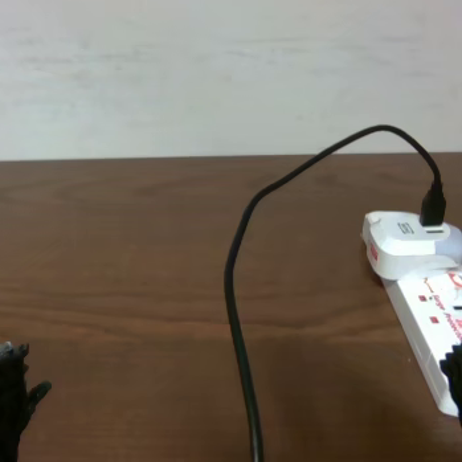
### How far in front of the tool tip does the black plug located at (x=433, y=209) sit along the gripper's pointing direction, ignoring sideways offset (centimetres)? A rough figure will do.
24 cm more.

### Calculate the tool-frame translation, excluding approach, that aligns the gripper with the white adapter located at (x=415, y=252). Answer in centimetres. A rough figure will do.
It's 14 cm to the right and 9 cm down.

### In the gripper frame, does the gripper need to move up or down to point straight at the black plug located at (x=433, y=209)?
For pointing at the black plug located at (x=433, y=209), the required vertical shift in the gripper frame is down.

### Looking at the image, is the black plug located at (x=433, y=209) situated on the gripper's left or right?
Right, judging by the image.

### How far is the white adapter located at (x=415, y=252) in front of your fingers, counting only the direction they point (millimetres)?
Roughly 218 mm.

